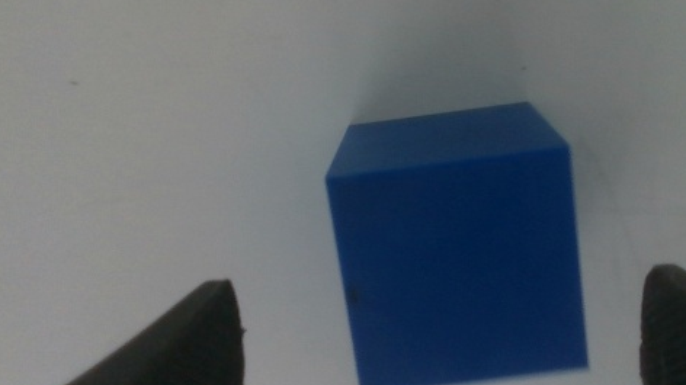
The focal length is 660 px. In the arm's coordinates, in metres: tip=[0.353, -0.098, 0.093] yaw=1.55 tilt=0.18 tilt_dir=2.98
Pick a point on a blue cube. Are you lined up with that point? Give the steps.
Blue cube: at (458, 244)
Going straight down, the gripper lands at: (448, 279)
Offset right in the image ≈ 0.003 m
Offset up in the image ≈ 0.007 m
Image right, in the arm's axes = (cos(yaw), sin(yaw)) = (cos(1.55), sin(1.55)) = (0.021, 1.000)
Image up, in the arm's axes = (-sin(yaw), cos(yaw)) = (-1.000, 0.021)
Move = offset right × image right + offset up × image up = 0.003 × (0.021, 1.000) + 0.007 × (-1.000, 0.021) = (-0.007, 0.003) m
New position = tip + move = (0.353, -0.098) + (-0.007, 0.003) = (0.346, -0.095) m
Length of the move = √((-0.007)² + 0.003²) = 0.008 m
Lined up (within 0.02 m)? 0.008 < 0.02, so yes
